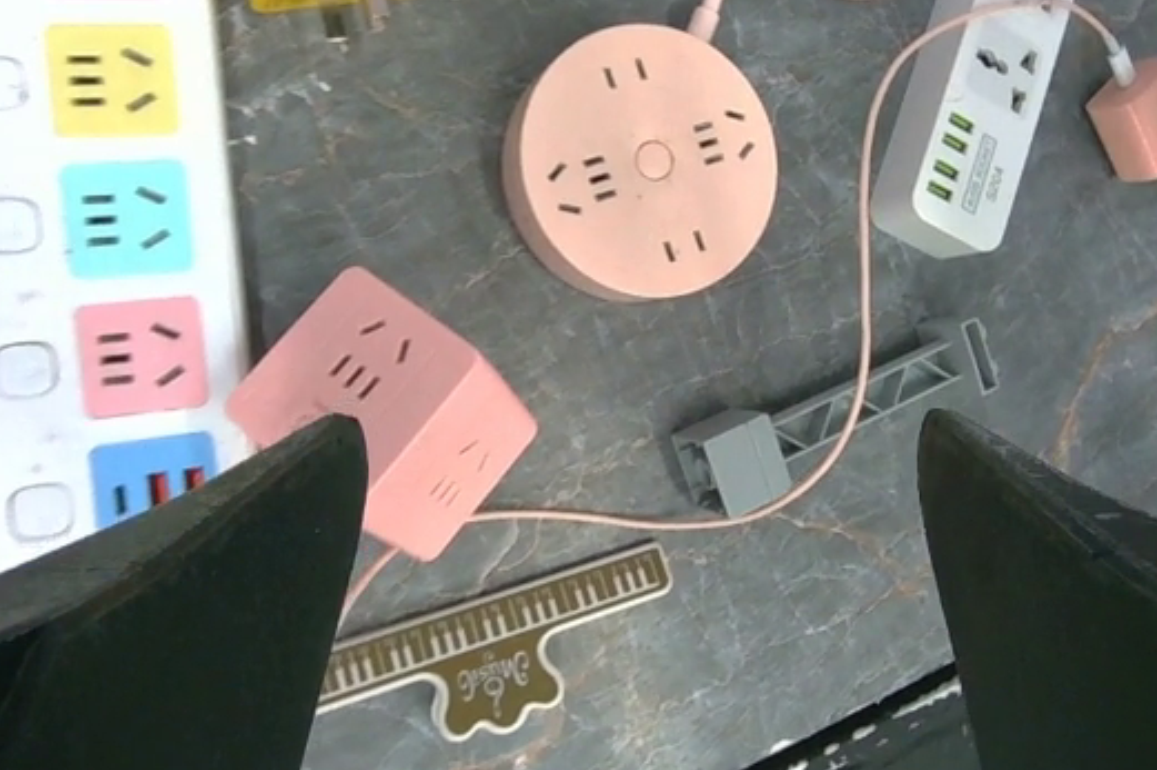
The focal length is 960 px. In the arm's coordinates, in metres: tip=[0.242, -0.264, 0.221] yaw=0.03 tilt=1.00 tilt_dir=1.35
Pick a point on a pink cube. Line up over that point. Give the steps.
Pink cube: pixel (383, 411)
Going straight down, the gripper lands at: (470, 413)
Offset right in the picture ≈ -0.024 m
Offset up in the picture ≈ 0.001 m
Picture right, in the arm's axes = (cos(yaw), sin(yaw)) = (cos(0.03), sin(0.03)) = (1.000, 0.030)
Picture up, in the arm's axes = (-sin(yaw), cos(yaw)) = (-0.030, 1.000)
Move = offset right × picture right + offset up × picture up = -0.024 × (1.000, 0.030) + 0.001 × (-0.030, 1.000) = (-0.024, 0.000) m
New position = tip + move = (0.242, -0.264) + (-0.024, 0.000) = (0.218, -0.264) m
Length of the move = √((-0.024)² + 0.000²) = 0.024 m
Lined up before the move (within 0.02 m)? 0.024 ≥ 0.02, so no
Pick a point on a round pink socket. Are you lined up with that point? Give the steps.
Round pink socket: pixel (642, 163)
Going straight down, the gripper lands at: (470, 413)
Offset right in the picture ≈ 0.070 m
Offset up in the picture ≈ 0.087 m
Picture right, in the arm's axes = (cos(yaw), sin(yaw)) = (cos(0.03), sin(0.03)) = (1.000, 0.030)
Picture up, in the arm's axes = (-sin(yaw), cos(yaw)) = (-0.030, 1.000)
Move = offset right × picture right + offset up × picture up = 0.070 × (1.000, 0.030) + 0.087 × (-0.030, 1.000) = (0.067, 0.089) m
New position = tip + move = (0.242, -0.264) + (0.067, 0.089) = (0.309, -0.175) m
Length of the move = √(0.067² + 0.089²) = 0.111 m
Lined up (within 0.02 m)? 0.111 ≥ 0.02, so no
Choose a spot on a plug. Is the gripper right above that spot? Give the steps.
Plug: pixel (1142, 129)
Going straight down, the gripper lands at: (470, 413)
Offset right in the picture ≈ 0.313 m
Offset up in the picture ≈ 0.122 m
Picture right, in the arm's axes = (cos(yaw), sin(yaw)) = (cos(0.03), sin(0.03)) = (1.000, 0.030)
Picture up, in the arm's axes = (-sin(yaw), cos(yaw)) = (-0.030, 1.000)
Move = offset right × picture right + offset up × picture up = 0.313 × (1.000, 0.030) + 0.122 × (-0.030, 1.000) = (0.309, 0.131) m
New position = tip + move = (0.242, -0.264) + (0.309, 0.131) = (0.551, -0.133) m
Length of the move = √(0.309² + 0.131²) = 0.336 m
Lined up (within 0.02 m)? 0.336 ≥ 0.02, so no
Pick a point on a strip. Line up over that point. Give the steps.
Strip: pixel (982, 72)
Going straight down, the gripper lands at: (470, 413)
Offset right in the picture ≈ 0.221 m
Offset up in the picture ≈ 0.136 m
Picture right, in the arm's axes = (cos(yaw), sin(yaw)) = (cos(0.03), sin(0.03)) = (1.000, 0.030)
Picture up, in the arm's axes = (-sin(yaw), cos(yaw)) = (-0.030, 1.000)
Move = offset right × picture right + offset up × picture up = 0.221 × (1.000, 0.030) + 0.136 × (-0.030, 1.000) = (0.217, 0.143) m
New position = tip + move = (0.242, -0.264) + (0.217, 0.143) = (0.459, -0.121) m
Length of the move = √(0.217² + 0.143²) = 0.260 m
Lined up before the move (within 0.02 m)? 0.260 ≥ 0.02, so no
